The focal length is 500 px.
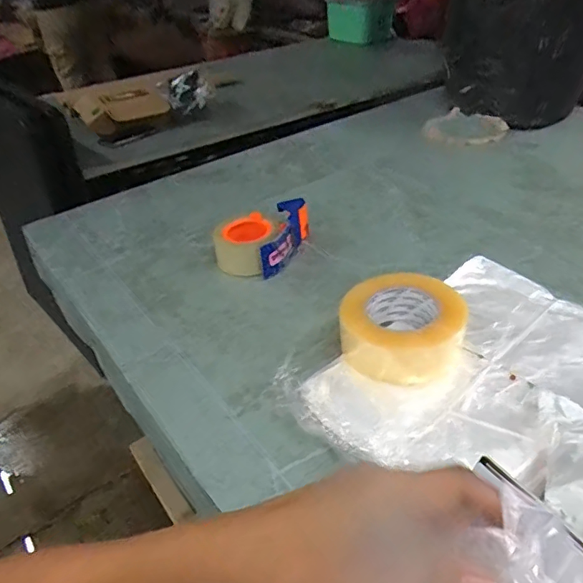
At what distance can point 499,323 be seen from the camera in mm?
589

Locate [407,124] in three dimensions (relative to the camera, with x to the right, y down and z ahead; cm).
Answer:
(28.5, -40.8, 123.1)

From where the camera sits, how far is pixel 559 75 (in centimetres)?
112.5

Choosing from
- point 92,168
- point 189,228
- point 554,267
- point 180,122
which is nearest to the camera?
point 554,267

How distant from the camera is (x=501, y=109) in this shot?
1.206 meters

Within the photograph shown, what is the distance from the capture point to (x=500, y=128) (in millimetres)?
1186

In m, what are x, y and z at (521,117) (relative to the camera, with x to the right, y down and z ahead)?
(0.538, -0.409, 1.178)

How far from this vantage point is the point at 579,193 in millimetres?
907

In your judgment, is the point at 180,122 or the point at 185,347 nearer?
the point at 185,347

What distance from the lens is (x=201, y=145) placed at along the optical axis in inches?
72.98

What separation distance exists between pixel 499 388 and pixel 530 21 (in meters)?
0.949

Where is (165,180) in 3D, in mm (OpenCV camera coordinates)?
(-276, -243, 1103)

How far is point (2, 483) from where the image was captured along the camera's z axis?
1.669m

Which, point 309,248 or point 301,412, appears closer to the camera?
point 301,412

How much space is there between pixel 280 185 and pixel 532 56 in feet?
2.088

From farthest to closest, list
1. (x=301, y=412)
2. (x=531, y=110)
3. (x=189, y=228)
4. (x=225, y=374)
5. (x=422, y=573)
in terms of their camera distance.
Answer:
(x=531, y=110) > (x=189, y=228) > (x=225, y=374) > (x=301, y=412) > (x=422, y=573)

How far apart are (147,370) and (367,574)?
1.515ft

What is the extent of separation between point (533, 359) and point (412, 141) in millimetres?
729

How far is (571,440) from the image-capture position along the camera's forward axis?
415 millimetres

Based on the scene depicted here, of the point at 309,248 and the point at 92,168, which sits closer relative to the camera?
the point at 309,248

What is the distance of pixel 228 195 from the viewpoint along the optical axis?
101.3 cm

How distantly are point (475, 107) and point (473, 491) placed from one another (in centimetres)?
120.3

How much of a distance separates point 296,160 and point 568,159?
565mm
